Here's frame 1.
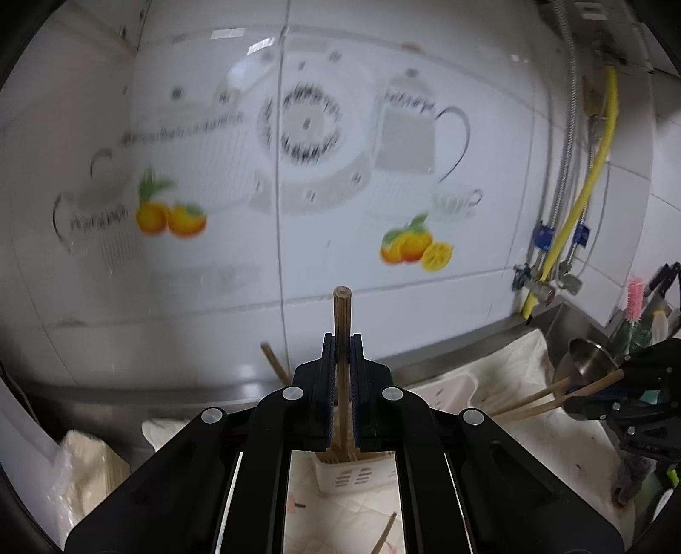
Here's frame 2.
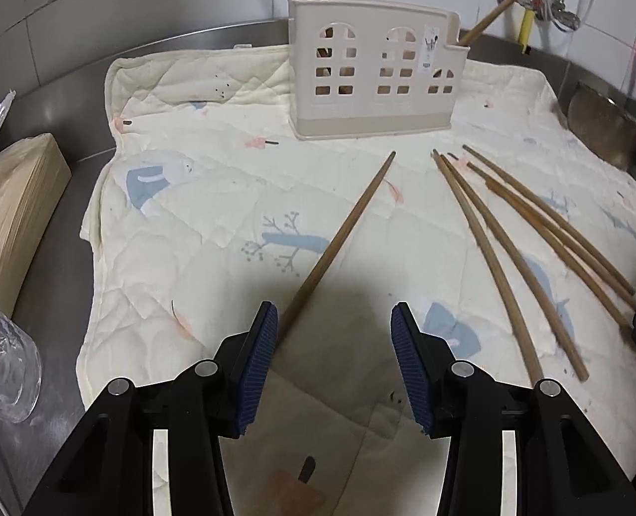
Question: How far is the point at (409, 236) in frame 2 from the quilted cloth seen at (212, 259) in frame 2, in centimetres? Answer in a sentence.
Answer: They're about 13.7 cm apart.

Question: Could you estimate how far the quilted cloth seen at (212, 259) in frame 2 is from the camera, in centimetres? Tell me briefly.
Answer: About 19.5 cm.

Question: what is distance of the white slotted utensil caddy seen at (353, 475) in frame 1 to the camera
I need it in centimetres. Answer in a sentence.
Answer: It's 20.4 cm away.

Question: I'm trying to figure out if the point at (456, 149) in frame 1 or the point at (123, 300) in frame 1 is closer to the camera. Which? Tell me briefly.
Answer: The point at (123, 300) in frame 1, it seems.

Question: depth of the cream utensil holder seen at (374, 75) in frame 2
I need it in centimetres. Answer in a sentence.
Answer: I'd estimate 25.0 cm.

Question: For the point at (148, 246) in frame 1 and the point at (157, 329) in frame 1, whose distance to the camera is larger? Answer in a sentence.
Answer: The point at (157, 329) in frame 1, it's more distant.

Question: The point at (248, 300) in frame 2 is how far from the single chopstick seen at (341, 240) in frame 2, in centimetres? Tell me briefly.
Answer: Somewhere around 7.5 cm.

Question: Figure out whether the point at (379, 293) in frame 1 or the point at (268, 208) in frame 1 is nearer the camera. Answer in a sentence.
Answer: The point at (268, 208) in frame 1 is nearer the lens.

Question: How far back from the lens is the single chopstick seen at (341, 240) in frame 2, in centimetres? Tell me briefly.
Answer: Looks like 20.8 cm.

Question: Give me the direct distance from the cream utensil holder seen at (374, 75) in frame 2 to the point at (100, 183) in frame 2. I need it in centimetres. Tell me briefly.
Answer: Approximately 27.3 cm.

